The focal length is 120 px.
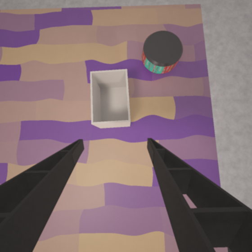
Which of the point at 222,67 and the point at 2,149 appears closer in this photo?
the point at 2,149

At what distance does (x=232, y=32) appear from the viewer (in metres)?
1.186

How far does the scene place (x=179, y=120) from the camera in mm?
258

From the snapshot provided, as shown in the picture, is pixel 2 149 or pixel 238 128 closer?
pixel 2 149

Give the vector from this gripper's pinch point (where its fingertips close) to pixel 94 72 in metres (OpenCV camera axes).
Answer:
(-0.045, -0.114, 0.081)

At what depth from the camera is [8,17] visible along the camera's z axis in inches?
11.79

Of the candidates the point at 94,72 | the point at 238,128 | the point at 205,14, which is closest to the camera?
the point at 94,72

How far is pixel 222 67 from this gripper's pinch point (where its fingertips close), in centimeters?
152.1

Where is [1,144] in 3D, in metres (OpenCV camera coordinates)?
(-0.280, 0.042, 0.257)

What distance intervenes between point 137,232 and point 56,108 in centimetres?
31.6

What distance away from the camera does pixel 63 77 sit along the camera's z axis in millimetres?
276

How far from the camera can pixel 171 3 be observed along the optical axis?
1.242 metres

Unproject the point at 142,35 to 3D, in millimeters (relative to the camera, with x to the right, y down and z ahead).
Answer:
(40, -227, 287)

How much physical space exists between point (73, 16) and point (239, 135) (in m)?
1.446

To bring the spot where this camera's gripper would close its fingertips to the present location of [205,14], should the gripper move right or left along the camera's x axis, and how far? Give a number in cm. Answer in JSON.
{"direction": "right", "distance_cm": 85.2}

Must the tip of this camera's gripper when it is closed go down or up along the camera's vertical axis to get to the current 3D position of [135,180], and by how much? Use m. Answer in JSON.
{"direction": "down", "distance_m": 0.096}

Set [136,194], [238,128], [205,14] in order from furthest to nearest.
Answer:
[205,14] → [238,128] → [136,194]

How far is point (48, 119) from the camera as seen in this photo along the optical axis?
263 millimetres

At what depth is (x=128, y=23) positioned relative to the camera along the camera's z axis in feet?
0.956

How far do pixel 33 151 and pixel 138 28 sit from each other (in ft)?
1.264

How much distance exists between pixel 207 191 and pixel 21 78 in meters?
0.396

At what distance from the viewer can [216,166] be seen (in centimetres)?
24.4

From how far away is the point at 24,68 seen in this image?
280 millimetres

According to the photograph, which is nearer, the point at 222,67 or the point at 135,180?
the point at 135,180

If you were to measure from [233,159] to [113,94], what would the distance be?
4.281ft

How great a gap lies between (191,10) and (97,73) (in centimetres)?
30.8

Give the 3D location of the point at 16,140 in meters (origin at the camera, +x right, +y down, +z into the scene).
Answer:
(-0.245, 0.033, 0.258)
